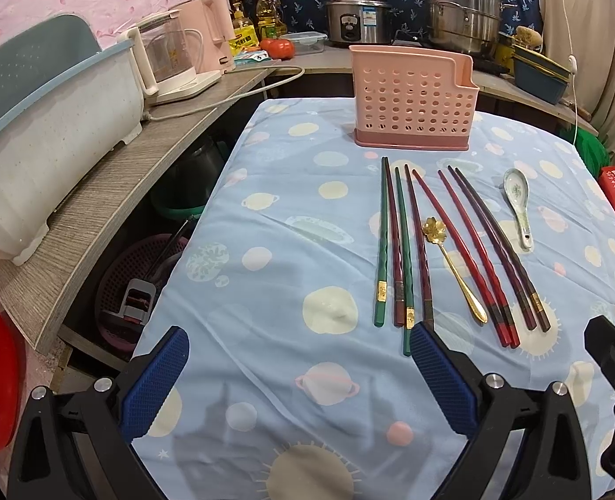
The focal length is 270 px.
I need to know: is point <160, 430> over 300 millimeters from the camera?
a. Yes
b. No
b. No

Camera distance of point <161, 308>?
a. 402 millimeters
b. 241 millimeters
b. 241 millimeters

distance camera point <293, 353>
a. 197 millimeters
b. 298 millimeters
a. 197 millimeters

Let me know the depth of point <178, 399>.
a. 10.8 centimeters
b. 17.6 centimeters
b. 17.6 centimeters

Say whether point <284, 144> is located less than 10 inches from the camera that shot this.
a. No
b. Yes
a. No

